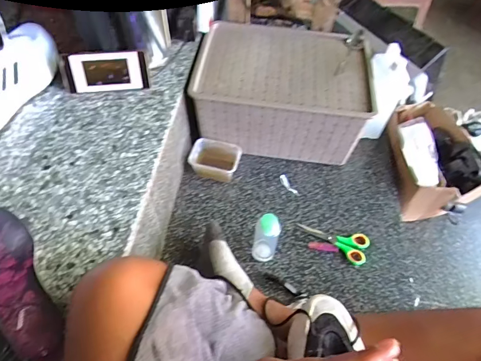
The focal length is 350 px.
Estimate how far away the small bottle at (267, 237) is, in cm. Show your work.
Edges: (271, 213), (259, 261)
Actual size parallel to the image plane ≈ 9.3 cm
Size in pixels = √((271 - 259)² + (261 - 213)²) = 49 px
Distance = focal length × actual size / size in pixels = 350 × 9.3 / 49 = 66.4 cm
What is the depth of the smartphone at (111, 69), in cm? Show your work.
Edges: (65, 74), (147, 69)
Actual size parallel to the image plane ≈ 16.4 cm
Size in pixels = √((147 - 65)² + (74 - 69)²) = 82 px
Distance = focal length × actual size / size in pixels = 350 × 16.4 / 82 = 70.0 cm
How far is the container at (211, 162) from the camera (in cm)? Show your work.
Edges: (189, 153), (238, 167)
Actual size parallel to the image plane ≈ 11.6 cm
Size in pixels = √((238 - 189)² + (167 - 153)²) = 51 px
Distance = focal length × actual size / size in pixels = 350 × 11.6 / 51 = 79.6 cm
